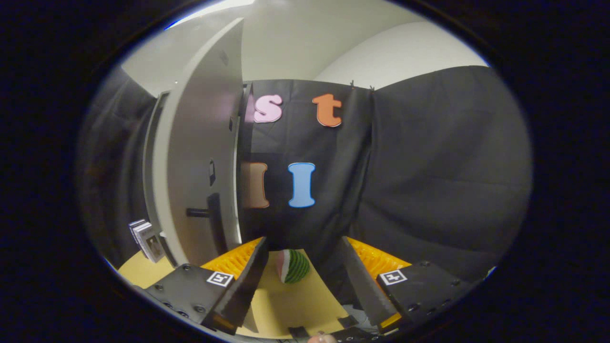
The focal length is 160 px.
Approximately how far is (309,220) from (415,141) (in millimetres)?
808

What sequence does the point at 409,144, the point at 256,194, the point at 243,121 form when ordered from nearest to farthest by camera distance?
1. the point at 243,121
2. the point at 409,144
3. the point at 256,194

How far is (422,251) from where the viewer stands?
537mm

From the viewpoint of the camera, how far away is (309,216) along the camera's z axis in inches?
37.44

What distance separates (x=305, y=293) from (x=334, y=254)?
591 mm

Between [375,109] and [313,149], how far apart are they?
53.2 centimetres

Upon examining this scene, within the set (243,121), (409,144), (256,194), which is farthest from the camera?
(256,194)

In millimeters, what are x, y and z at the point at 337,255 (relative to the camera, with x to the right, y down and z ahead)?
(220, 685, 1055)

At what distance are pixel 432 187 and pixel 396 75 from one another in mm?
842

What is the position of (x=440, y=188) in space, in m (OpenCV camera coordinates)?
(0.581, 0.057, 0.507)

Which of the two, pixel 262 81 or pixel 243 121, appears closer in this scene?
pixel 243 121

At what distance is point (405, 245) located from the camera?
63.7 centimetres

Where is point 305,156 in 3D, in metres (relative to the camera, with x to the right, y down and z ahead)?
(-0.023, -0.148, 0.920)

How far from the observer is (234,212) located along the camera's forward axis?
420mm

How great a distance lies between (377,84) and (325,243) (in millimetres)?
1376

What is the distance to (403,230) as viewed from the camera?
0.676m

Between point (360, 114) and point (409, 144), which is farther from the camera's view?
point (360, 114)

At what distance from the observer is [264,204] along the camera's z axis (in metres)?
0.887

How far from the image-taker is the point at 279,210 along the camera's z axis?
921 mm

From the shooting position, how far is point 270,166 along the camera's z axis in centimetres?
89.6

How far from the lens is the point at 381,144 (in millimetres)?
850

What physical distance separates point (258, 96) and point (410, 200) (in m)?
1.155
